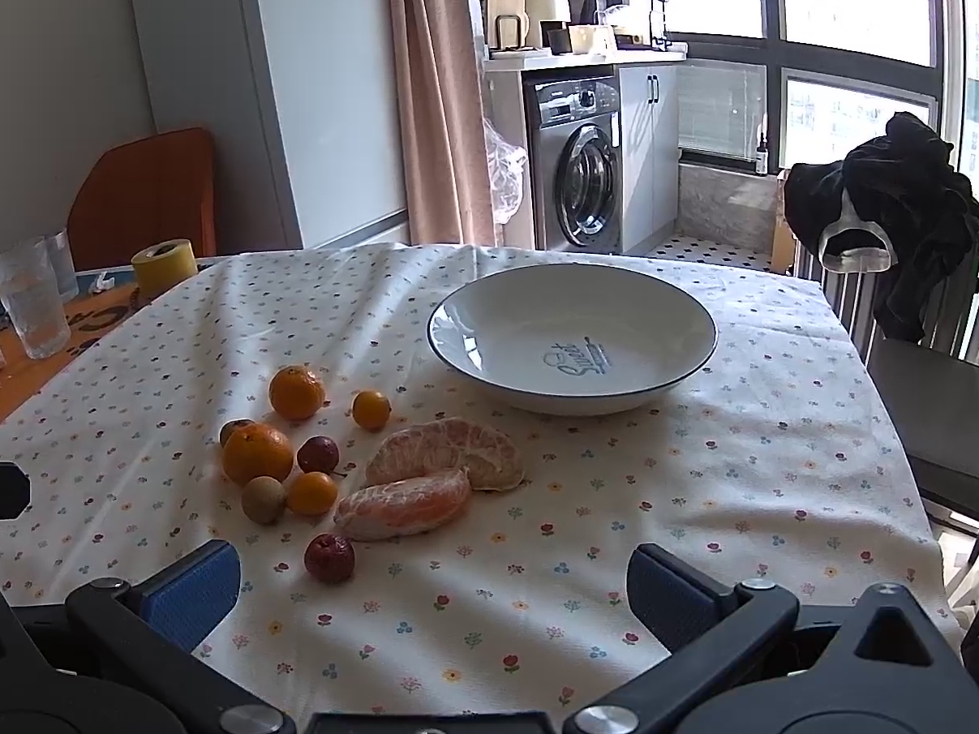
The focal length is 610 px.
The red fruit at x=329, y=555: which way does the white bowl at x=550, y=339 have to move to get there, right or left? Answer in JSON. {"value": "left"}
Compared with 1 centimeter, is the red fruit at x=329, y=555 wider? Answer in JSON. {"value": true}
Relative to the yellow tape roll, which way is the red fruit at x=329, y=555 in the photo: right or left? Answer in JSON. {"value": "right"}
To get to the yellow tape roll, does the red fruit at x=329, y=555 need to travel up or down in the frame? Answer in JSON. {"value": "up"}
